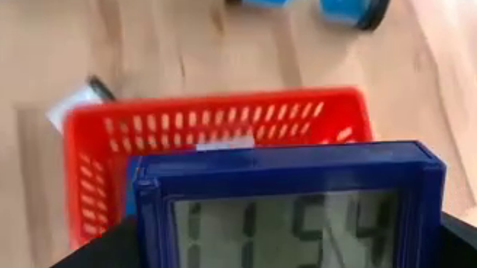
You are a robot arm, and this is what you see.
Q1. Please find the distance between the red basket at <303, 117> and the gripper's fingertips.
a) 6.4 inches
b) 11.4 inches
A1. a

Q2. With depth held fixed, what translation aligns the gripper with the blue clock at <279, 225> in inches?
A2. 0.2 inches to the left, 0.4 inches up

